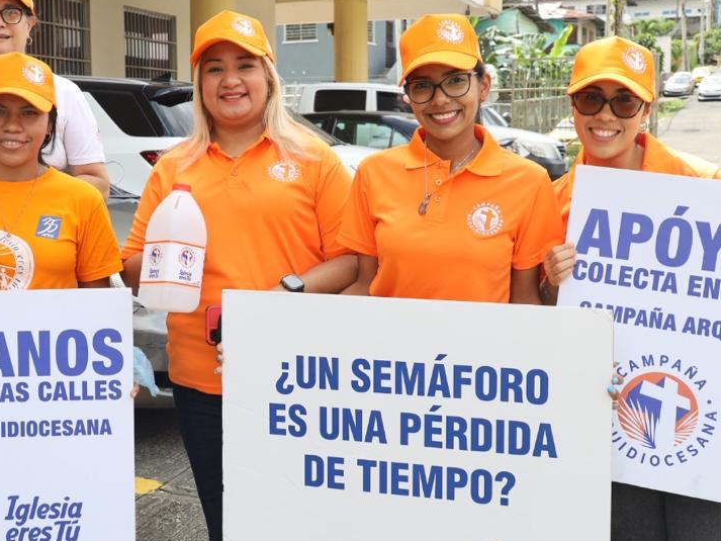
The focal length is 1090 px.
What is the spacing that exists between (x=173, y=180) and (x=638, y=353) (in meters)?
1.30

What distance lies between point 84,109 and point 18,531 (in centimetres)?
152

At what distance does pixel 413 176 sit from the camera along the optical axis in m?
2.86

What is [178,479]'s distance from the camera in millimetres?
5246

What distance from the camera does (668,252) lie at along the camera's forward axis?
8.88ft

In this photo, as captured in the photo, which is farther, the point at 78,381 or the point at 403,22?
the point at 403,22

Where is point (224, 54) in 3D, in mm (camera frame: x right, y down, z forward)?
(-365, -584, 2917)

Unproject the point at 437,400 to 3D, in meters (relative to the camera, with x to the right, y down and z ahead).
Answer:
(0.18, 0.31, 2.68)

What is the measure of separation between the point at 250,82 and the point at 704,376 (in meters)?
1.38

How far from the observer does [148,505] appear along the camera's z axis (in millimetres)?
4901

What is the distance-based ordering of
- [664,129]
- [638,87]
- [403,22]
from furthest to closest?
[664,129] → [403,22] → [638,87]

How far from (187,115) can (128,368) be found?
4717 mm

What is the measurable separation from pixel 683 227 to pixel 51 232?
5.24 feet

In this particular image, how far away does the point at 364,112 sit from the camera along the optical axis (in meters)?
13.4

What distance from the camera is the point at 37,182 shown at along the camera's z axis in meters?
2.88

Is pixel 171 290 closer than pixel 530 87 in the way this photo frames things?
Yes

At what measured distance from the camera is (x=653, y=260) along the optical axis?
2702 millimetres

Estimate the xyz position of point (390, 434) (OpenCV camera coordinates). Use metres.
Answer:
(0.07, 0.40, 2.71)

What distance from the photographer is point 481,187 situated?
2.79 metres

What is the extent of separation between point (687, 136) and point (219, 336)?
4142cm

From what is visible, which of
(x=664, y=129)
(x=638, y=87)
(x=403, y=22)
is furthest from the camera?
(x=664, y=129)

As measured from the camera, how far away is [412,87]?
282cm

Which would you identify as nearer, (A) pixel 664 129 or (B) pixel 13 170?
(B) pixel 13 170
